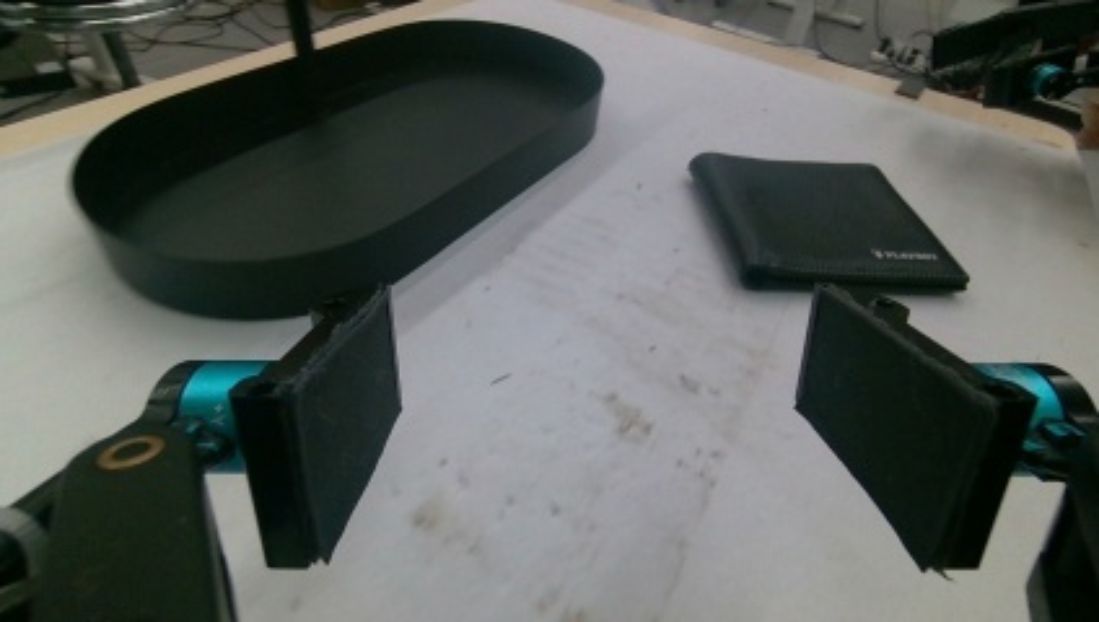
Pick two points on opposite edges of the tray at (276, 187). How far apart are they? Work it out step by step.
Real size: about 27.3 cm
Edges: (104, 249), (601, 83)
Size in pixels = sqrt((601 - 104)^2 + (249 - 83)^2) = 524 px
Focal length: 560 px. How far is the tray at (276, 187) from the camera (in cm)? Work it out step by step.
Distance from the camera = focal length * real size / size in pixels = 560 * 27.3 / 524 = 29.2 cm
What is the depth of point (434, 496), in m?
0.172
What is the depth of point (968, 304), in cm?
26.7
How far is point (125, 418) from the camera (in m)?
0.180
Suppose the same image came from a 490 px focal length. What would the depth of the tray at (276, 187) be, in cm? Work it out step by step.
Distance from the camera = focal length * real size / size in pixels = 490 * 27.3 / 524 = 25.5 cm
